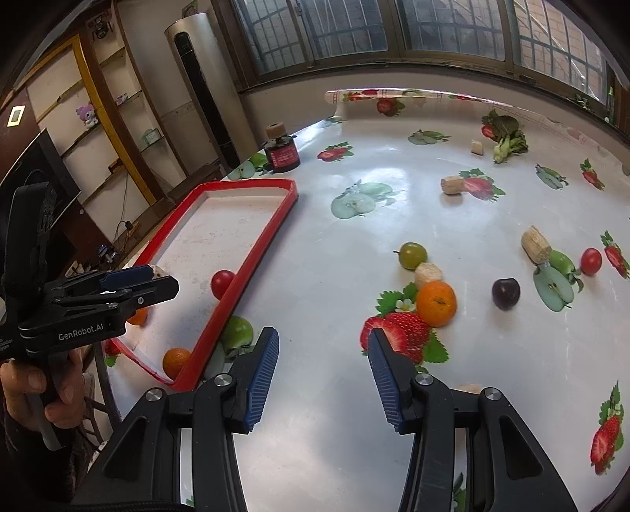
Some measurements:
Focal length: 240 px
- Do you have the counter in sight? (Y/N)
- Y
